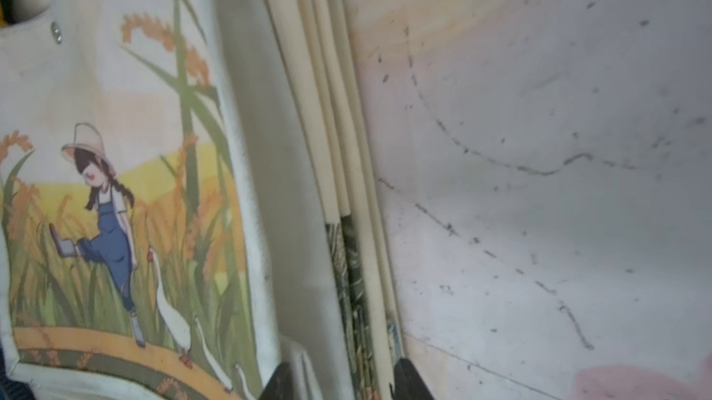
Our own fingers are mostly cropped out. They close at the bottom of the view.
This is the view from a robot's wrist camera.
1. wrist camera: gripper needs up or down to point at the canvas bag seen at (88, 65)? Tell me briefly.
Up, in the image.
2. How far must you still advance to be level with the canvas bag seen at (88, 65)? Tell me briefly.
Still 11.7 cm.
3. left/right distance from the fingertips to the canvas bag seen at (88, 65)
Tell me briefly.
That's 13.5 cm left.
